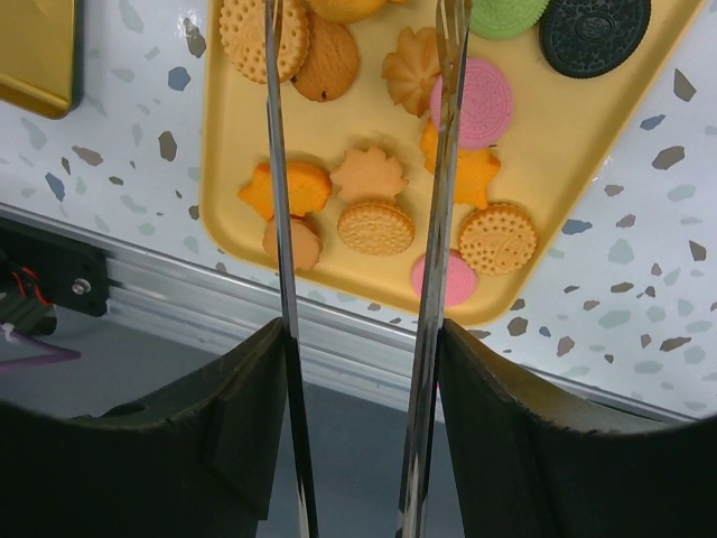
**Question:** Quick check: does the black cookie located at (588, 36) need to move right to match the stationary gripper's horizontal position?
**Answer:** nope

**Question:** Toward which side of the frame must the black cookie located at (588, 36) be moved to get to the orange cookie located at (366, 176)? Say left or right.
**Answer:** left

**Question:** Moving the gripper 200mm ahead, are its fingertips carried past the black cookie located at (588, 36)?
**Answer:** yep

